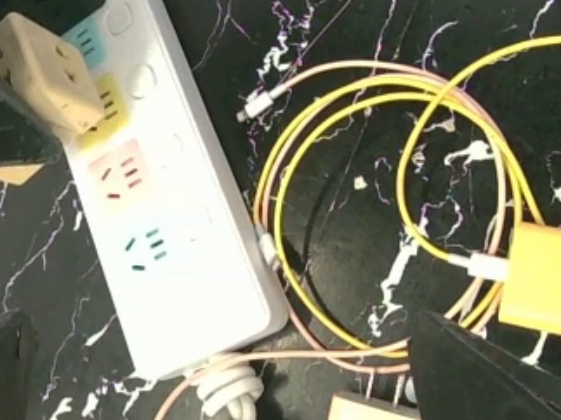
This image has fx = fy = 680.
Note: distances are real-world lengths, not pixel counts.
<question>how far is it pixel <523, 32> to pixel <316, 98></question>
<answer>10.0 cm</answer>
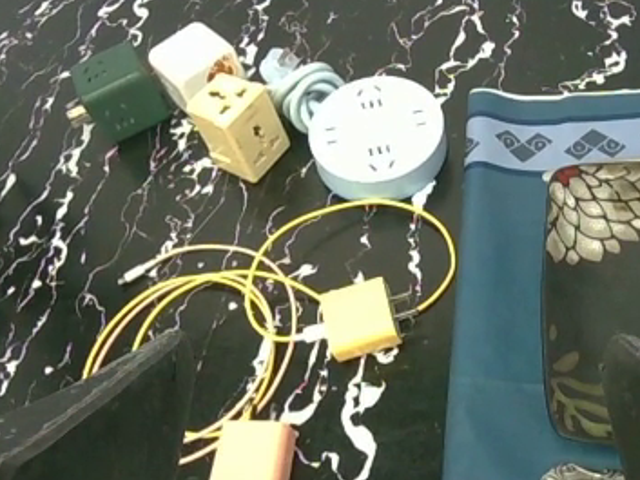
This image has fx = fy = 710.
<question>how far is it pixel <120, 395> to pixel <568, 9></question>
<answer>58.0 cm</answer>
